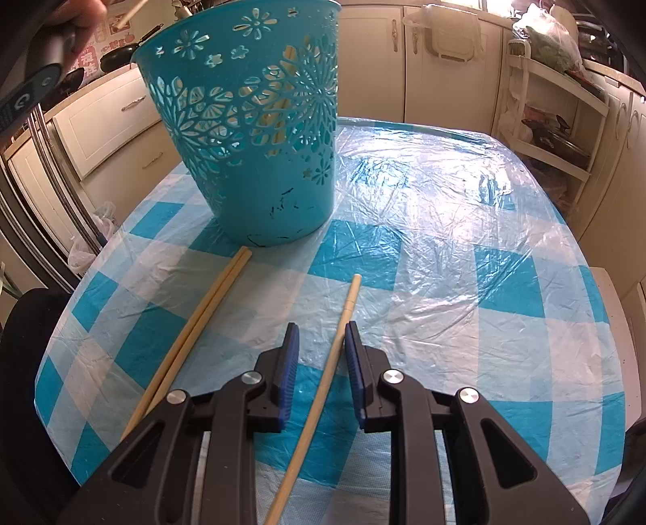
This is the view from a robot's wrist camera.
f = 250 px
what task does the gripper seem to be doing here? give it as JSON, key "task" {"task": "picking up thin wooden sticks from the table, possibly to put them in the container"}
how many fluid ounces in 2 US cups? 16 fluid ounces
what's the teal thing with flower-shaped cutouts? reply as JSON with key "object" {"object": "plastic basket or bin"}
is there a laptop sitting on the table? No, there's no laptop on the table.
160 mm: is the spot at pixel (259,133) farther than that from the camera? Yes or no? no
